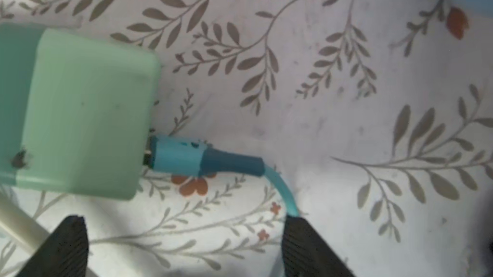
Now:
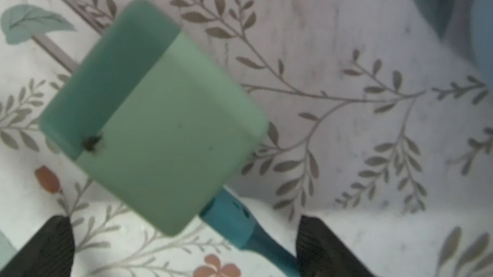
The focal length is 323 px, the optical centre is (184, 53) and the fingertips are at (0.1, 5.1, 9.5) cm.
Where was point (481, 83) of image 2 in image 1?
out of view
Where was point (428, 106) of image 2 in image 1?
out of view
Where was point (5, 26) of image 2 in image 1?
out of view
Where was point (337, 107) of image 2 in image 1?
[289, 4]
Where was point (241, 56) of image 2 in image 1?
out of view
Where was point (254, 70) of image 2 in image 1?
out of view
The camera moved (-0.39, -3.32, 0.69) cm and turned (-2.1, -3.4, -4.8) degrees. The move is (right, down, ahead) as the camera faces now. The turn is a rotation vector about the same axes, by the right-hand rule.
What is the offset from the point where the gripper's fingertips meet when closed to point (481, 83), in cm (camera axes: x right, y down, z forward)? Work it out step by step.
Match in image 1: out of view, so can't triangulate
Depth by eye ≈ 10.2 cm
Right of the camera = (x - centre x) · depth / focal length = (481 - 184) · 10.2 / 323 = 9.4 cm
Down from the camera = (y - centre y) · depth / focal length = (83 - 53) · 10.2 / 323 = 0.9 cm
Offset = (right, down, depth) - fingertips = (9.4, 0.9, 10.2) - (0.1, 5.1, 9.5) = (9.3, -4.2, 0.7) cm
Would the fingertips close on that exact spot? no
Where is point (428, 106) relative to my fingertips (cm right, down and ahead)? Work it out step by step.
Match in image 1: out of view, so can't triangulate
Depth by eye ≈ 10.3 cm
Right of the camera = (x - centre x) · depth / focal length = (428 - 184) · 10.3 / 323 = 7.8 cm
Down from the camera = (y - centre y) · depth / focal length = (106 - 53) · 10.3 / 323 = 1.7 cm
Offset = (right, down, depth) - fingertips = (7.8, 1.7, 10.3) - (0.1, 5.1, 9.5) = (7.7, -3.4, 0.8) cm
Would the fingertips close on that exact spot? no
